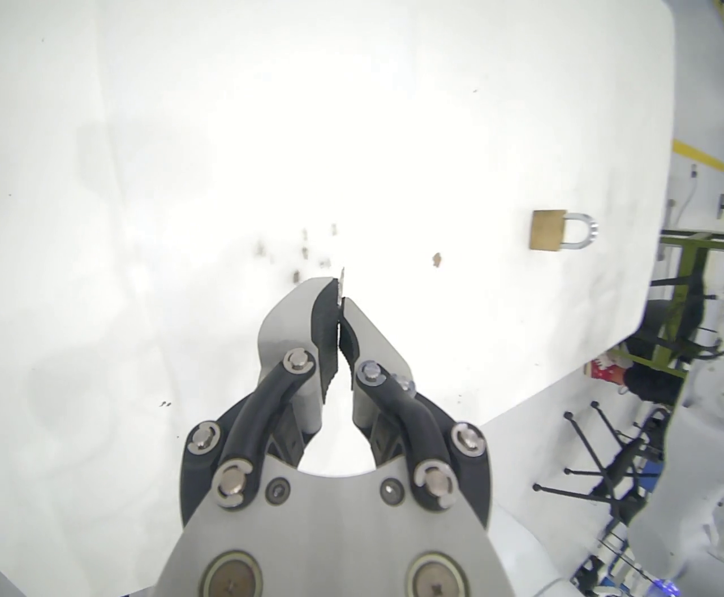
Prompt: camera to point (417, 565) distance pls
Round it. Spell it out.
Response: five centimetres

Prompt: Is point (614, 324) nearer to the camera than point (169, 489), or the other way round?
Response: point (169, 489)

Prompt: Of the two, point (349, 430) and point (273, 72), which one is farther back?
Response: point (349, 430)

Prompt: what depth is point (585, 129) at
Round it. Spell it out.
Response: thirty-one centimetres

Prompt: distance from point (417, 565) to point (585, 129)? Round it. Spell it out.
Response: forty-six centimetres

Prompt: Give me the depth of point (73, 95). Round it. Spell it out.
Response: thirteen centimetres

